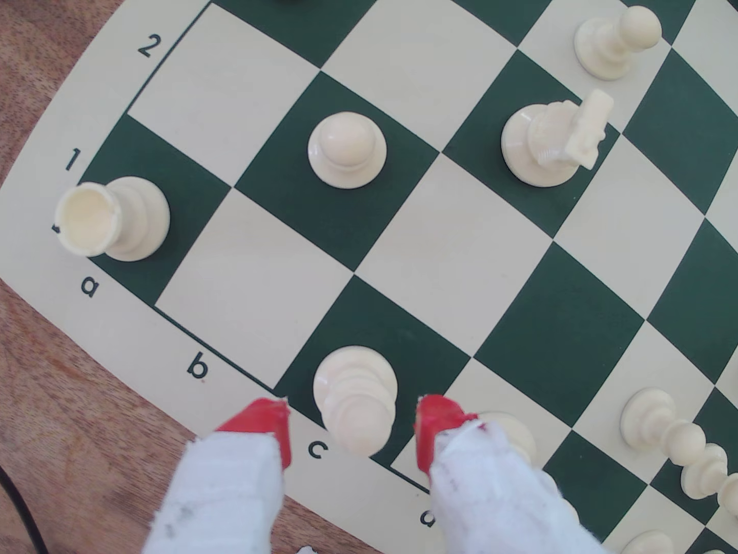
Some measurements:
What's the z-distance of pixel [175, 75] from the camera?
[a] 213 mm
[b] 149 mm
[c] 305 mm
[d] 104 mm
b
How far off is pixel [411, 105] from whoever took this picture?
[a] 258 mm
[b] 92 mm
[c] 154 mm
c
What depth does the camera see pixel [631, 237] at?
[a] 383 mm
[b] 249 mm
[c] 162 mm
c
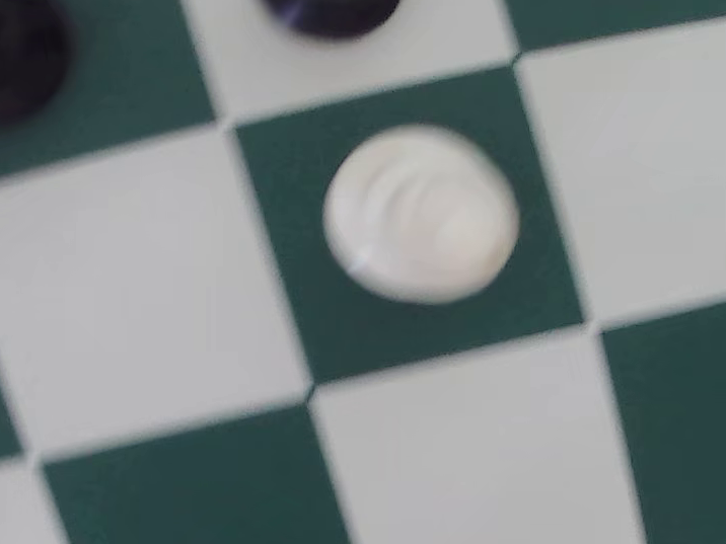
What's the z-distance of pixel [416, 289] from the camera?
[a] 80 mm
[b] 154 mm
b
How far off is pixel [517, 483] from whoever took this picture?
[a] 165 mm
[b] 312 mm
a
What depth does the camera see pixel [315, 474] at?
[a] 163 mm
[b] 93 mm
a
